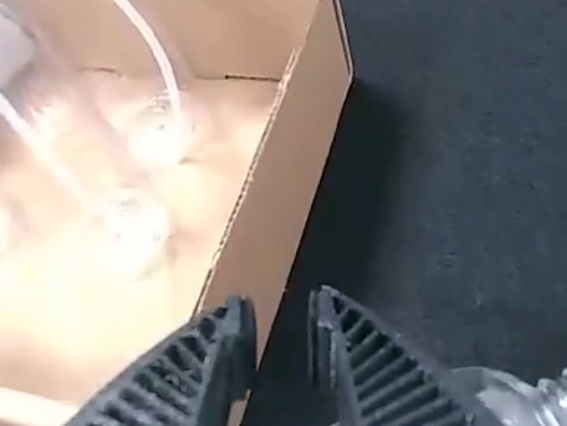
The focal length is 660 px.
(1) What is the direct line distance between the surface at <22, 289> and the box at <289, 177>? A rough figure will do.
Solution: The Euclidean distance from the surface at <22, 289> to the box at <289, 177> measures 11 centimetres.
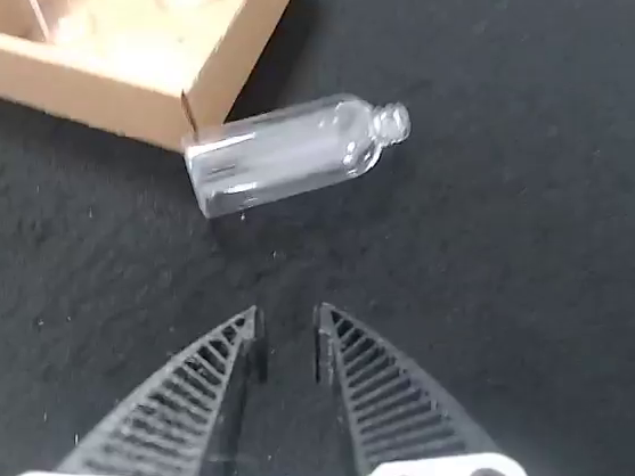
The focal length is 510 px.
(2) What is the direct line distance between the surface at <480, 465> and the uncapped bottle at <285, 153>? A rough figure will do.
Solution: The Euclidean distance from the surface at <480, 465> to the uncapped bottle at <285, 153> measures 19 centimetres.
